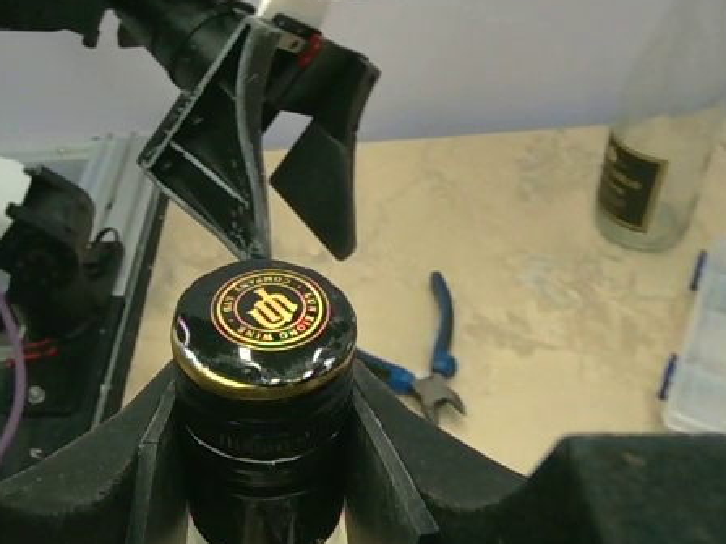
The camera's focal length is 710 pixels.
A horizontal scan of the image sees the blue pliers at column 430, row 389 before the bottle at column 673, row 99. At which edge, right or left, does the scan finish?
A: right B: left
A: right
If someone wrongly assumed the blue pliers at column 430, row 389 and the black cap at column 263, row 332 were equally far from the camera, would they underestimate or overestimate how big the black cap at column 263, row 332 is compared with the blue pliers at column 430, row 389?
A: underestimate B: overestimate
B: overestimate
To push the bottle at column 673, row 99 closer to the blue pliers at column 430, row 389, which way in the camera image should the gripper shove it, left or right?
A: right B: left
B: left
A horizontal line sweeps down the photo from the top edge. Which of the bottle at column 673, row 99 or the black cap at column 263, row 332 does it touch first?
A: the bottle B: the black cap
A: the bottle
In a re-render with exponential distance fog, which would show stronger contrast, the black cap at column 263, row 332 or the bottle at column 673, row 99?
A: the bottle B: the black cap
B: the black cap
